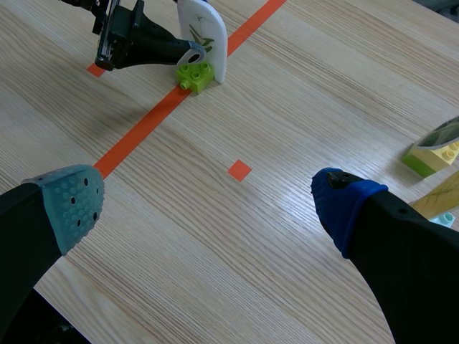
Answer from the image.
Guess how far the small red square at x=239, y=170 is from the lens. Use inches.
12.5

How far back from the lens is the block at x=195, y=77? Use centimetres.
33.7

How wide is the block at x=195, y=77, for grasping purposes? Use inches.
1.7

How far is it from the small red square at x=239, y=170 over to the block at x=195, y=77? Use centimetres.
12.5

